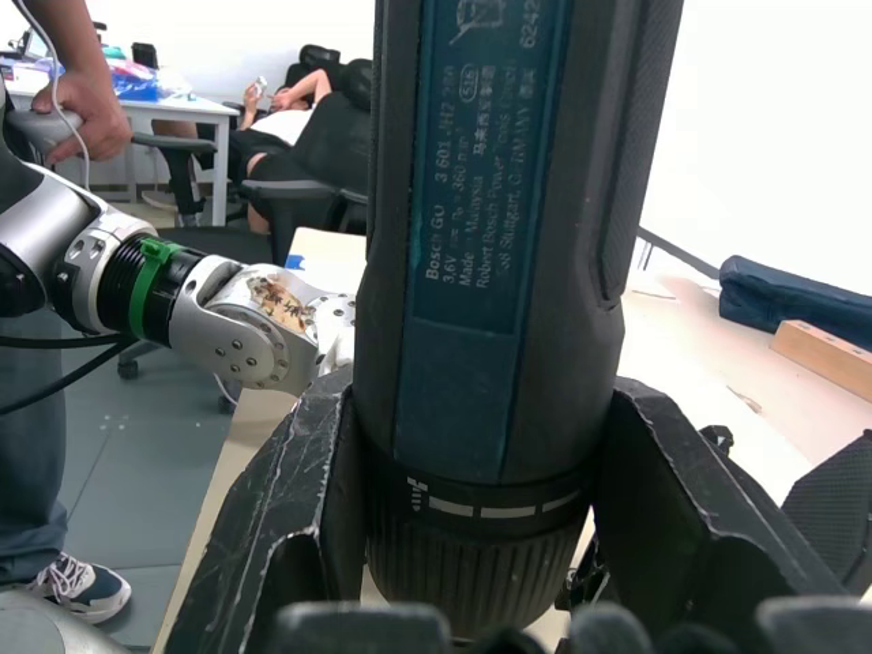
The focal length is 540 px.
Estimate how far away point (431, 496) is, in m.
0.073
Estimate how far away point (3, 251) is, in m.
0.260
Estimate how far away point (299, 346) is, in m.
0.258
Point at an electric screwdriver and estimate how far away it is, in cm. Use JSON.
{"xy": [512, 156], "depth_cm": 5.8}
